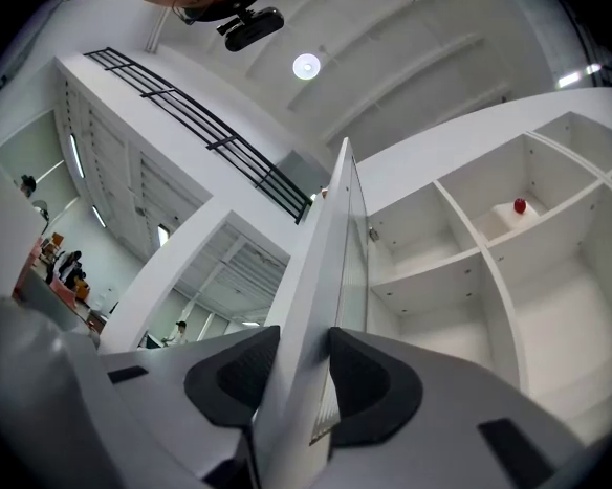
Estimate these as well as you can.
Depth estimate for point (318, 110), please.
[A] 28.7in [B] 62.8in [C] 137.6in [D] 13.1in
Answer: C
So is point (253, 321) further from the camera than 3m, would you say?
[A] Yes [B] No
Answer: A
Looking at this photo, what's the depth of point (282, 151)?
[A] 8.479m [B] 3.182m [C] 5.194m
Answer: B
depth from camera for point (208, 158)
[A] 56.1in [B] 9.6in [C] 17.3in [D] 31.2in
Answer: A
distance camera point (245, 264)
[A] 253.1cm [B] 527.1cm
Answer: A
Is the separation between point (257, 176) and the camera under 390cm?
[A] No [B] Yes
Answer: B
